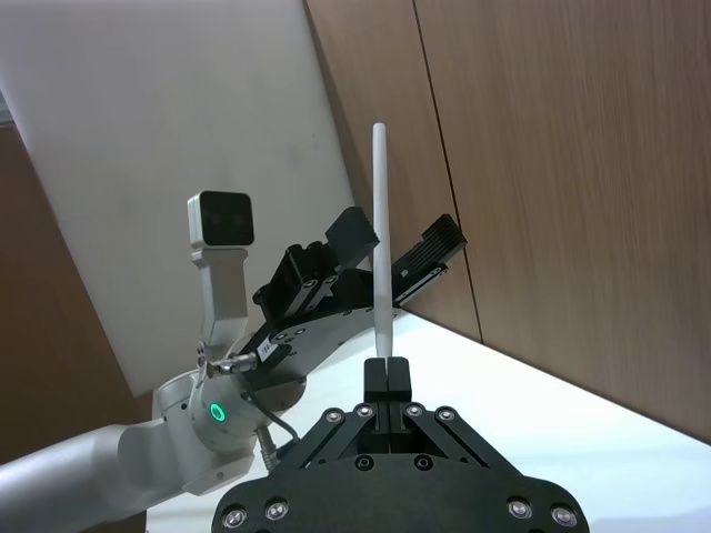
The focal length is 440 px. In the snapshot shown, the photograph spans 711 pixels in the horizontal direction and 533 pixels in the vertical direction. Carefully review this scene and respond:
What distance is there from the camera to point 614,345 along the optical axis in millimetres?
462

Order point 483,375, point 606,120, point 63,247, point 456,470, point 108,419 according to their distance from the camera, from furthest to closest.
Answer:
1. point 108,419
2. point 63,247
3. point 483,375
4. point 606,120
5. point 456,470

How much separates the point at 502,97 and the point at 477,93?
0.04 m

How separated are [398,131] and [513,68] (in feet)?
0.88

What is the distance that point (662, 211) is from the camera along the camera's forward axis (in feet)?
1.21

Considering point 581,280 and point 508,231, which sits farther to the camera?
point 508,231

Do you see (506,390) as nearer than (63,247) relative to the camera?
Yes

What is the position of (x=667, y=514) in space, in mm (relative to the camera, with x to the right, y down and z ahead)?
(249, 200, 349)

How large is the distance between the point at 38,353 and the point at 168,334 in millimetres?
215

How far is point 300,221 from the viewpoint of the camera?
3.021ft

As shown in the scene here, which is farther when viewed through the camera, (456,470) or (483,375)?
(483,375)

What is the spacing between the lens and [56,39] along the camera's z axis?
70.2 cm

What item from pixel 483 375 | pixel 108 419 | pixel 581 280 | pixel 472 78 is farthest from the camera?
pixel 108 419

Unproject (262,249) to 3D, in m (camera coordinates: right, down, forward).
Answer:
(-0.195, -0.036, 0.898)

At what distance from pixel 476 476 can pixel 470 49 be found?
1.678 ft

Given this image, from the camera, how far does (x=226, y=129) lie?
830 millimetres

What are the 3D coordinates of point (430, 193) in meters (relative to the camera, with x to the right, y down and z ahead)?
(0.114, -0.114, 0.684)

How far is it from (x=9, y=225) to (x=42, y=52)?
0.29m

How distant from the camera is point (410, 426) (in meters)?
0.15

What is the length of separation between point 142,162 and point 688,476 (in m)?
0.87

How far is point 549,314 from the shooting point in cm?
53.5

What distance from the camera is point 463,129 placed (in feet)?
1.85

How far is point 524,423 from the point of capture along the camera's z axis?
1.615 feet
